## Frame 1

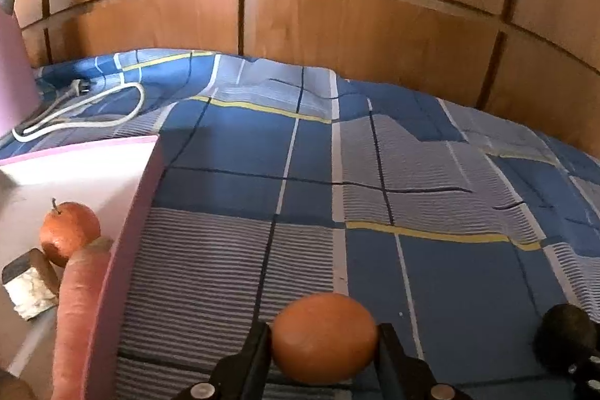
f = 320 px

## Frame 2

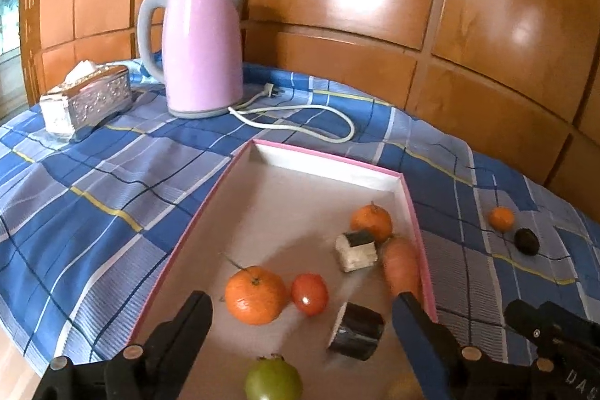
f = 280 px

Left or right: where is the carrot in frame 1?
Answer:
left
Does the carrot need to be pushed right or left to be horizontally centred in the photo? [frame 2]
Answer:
left
